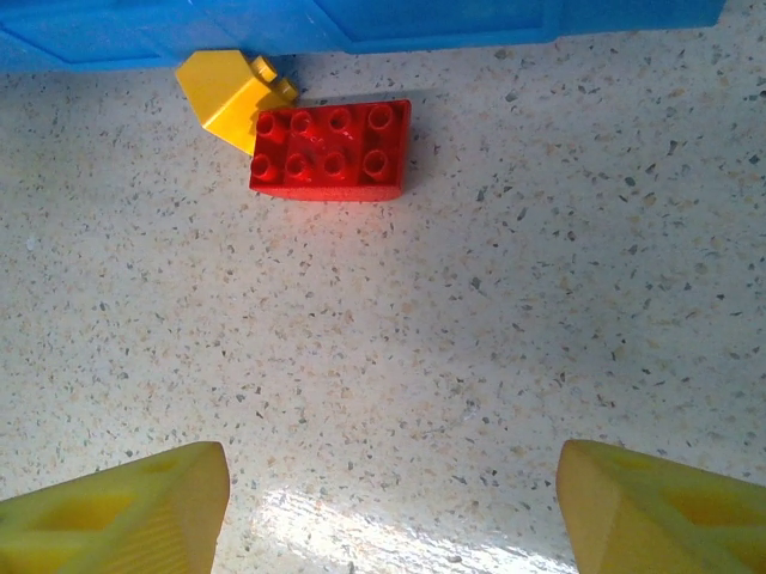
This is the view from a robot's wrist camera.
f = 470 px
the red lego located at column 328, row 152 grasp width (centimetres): 3
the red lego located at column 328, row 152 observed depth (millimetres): 172
